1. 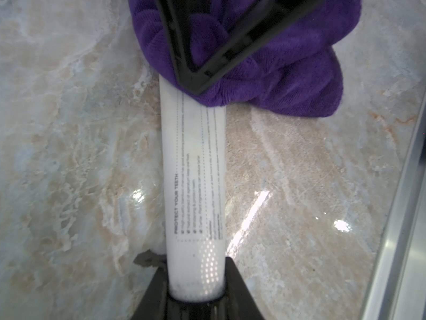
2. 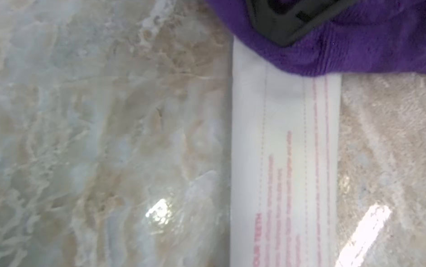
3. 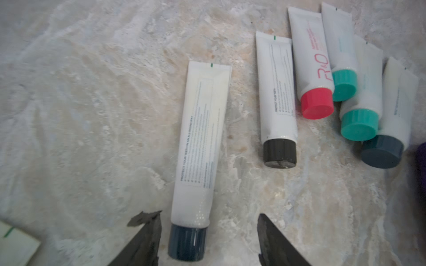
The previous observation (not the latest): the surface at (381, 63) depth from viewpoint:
112 mm
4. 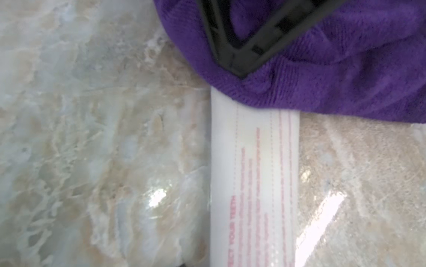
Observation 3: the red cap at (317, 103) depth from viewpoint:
139 mm
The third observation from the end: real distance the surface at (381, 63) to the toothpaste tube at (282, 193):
67 mm
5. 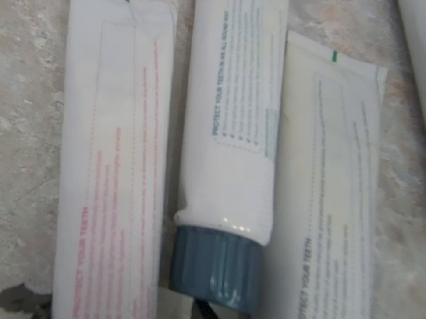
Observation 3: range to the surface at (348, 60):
159 mm
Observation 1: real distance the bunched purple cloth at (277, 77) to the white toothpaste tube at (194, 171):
83 mm
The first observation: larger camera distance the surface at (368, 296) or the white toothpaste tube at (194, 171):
the surface at (368, 296)
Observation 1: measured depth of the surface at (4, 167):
88 mm
